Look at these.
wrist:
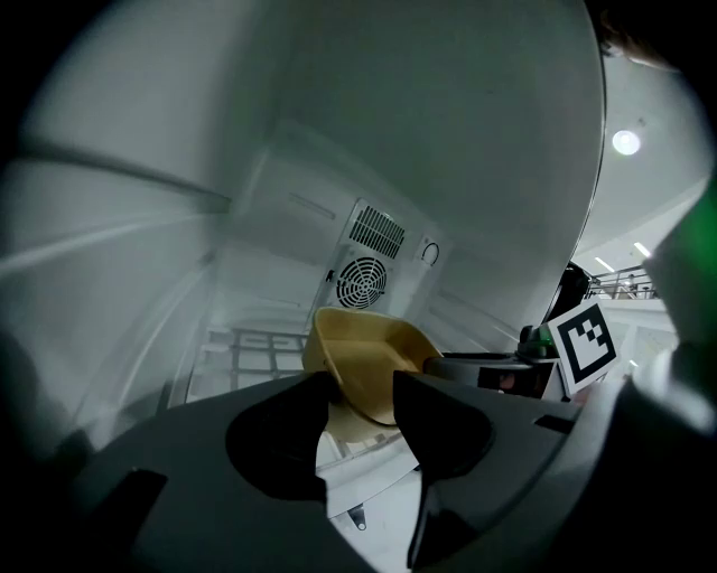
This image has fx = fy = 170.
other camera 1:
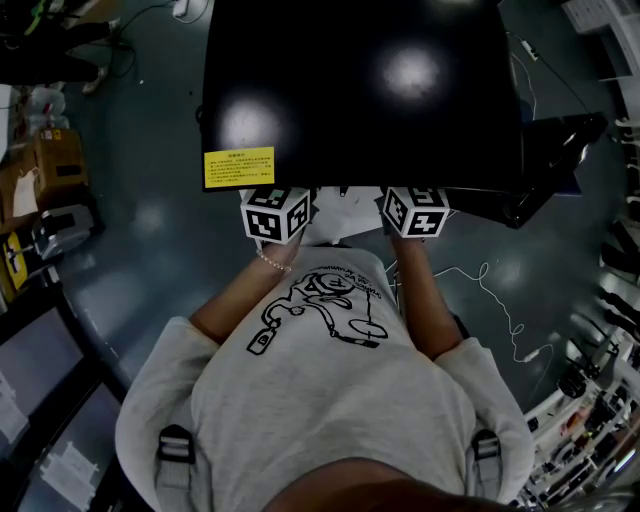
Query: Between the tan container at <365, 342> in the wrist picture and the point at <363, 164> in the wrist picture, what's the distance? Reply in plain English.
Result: Looks like 19.8 centimeters.
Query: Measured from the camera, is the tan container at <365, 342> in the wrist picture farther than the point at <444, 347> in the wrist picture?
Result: no
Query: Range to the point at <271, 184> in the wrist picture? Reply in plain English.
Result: 14.0 centimeters, roughly.
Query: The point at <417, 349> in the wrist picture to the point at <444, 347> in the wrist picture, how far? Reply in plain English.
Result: Just about 16.4 centimeters.
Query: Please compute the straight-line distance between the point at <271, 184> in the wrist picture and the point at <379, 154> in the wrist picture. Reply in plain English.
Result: Best guess: 11.0 centimeters.
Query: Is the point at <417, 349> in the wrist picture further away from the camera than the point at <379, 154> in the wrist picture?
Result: yes
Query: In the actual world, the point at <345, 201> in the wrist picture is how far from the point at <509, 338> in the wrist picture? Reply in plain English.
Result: 31.9 centimeters
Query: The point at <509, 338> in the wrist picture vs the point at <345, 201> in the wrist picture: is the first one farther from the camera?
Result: yes
